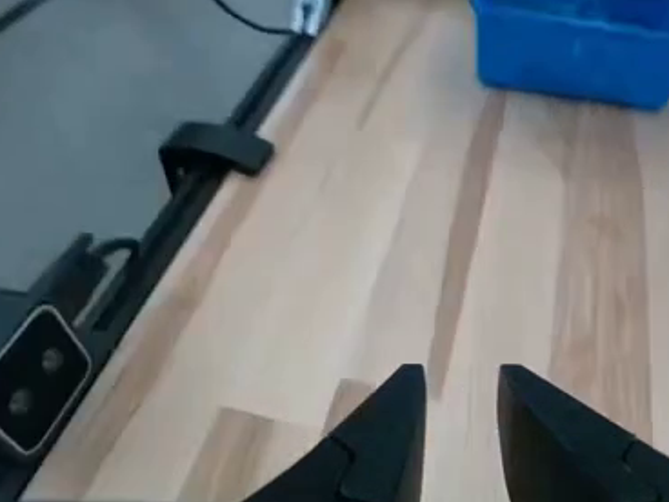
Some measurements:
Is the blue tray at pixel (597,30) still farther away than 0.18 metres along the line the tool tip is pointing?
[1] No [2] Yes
2
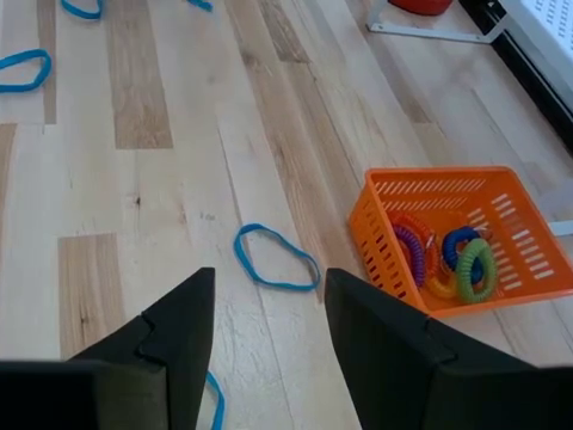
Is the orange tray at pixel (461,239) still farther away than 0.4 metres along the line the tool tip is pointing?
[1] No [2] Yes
1
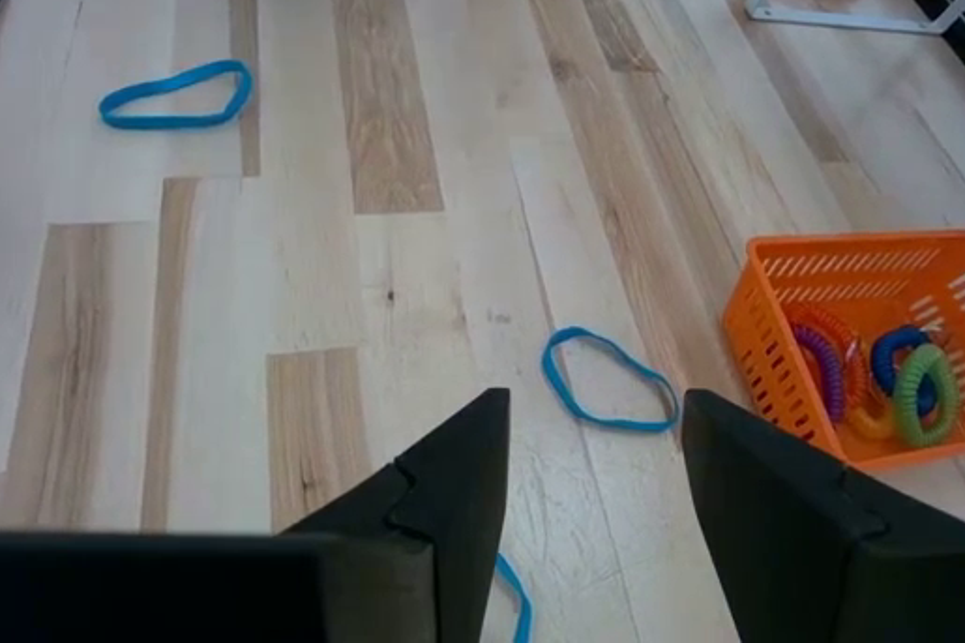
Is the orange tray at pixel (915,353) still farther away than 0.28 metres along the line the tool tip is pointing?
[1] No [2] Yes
1
